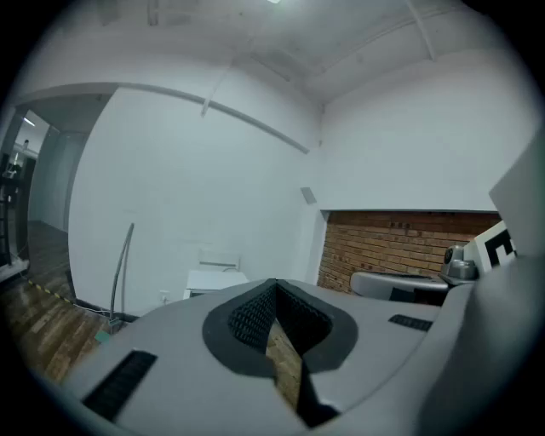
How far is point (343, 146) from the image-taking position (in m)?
1.271

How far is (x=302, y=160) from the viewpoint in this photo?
145.4cm

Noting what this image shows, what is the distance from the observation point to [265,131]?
1177mm

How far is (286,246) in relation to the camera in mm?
1376

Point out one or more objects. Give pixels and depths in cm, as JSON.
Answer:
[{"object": "microwave", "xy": [212, 278], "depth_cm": 80.7}]

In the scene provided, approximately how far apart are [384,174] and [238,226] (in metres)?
1.375

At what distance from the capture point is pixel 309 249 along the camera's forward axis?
4.504 feet

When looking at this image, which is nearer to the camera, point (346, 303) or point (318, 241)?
point (346, 303)

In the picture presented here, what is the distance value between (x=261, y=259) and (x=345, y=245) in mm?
880

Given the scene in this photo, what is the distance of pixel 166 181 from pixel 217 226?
1.750 feet

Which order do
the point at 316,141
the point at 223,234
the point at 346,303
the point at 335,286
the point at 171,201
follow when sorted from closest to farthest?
the point at 346,303 → the point at 171,201 → the point at 223,234 → the point at 335,286 → the point at 316,141

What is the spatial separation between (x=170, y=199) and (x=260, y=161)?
837 millimetres

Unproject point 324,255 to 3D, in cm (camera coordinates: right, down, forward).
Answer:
(59.2, 44.3, 140.3)

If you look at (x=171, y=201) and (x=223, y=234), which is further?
(x=223, y=234)

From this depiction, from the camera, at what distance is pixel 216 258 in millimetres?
985

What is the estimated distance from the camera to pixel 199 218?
3.042 feet

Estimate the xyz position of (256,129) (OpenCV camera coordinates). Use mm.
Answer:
(-169, -865, 1127)

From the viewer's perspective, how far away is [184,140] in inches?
32.07
